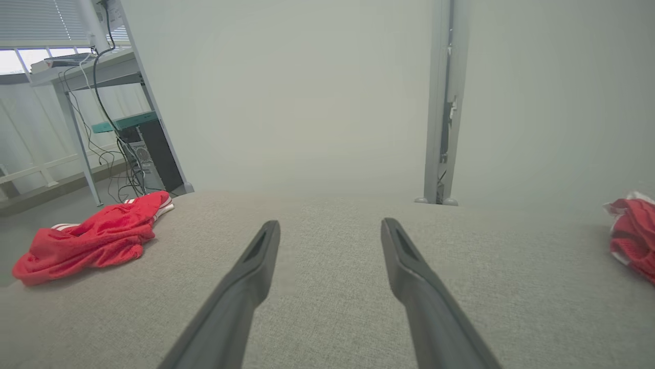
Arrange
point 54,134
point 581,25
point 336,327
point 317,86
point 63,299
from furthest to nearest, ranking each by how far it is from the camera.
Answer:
point 54,134, point 317,86, point 581,25, point 63,299, point 336,327

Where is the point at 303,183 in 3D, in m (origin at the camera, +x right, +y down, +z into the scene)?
(-0.079, -0.069, 0.838)

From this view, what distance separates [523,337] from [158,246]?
1.454 ft

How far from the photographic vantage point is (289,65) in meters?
0.674

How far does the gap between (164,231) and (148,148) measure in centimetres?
152.2

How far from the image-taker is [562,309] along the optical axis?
0.203 meters

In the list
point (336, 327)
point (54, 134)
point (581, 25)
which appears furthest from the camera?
point (54, 134)

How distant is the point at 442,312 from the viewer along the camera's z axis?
0.065 m

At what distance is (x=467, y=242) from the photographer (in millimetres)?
300

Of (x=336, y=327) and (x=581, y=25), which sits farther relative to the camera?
(x=581, y=25)

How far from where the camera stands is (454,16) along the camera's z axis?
19.72 inches

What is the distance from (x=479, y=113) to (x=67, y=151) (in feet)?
9.586

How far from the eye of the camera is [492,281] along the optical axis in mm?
239

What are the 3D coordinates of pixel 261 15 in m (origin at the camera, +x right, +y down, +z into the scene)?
(-0.167, -0.486, 0.641)

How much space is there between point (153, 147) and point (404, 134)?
1683 millimetres

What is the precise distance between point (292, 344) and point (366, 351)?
60 mm

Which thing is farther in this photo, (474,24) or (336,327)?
(474,24)

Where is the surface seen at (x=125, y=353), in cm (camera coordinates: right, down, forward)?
(-18.5, 13.7, 22.5)

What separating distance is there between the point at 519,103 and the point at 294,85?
53.7 cm

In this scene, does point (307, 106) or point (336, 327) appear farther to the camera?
point (307, 106)

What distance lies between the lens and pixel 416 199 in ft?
2.319

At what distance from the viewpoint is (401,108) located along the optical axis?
0.616m

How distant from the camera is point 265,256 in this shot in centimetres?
8.5
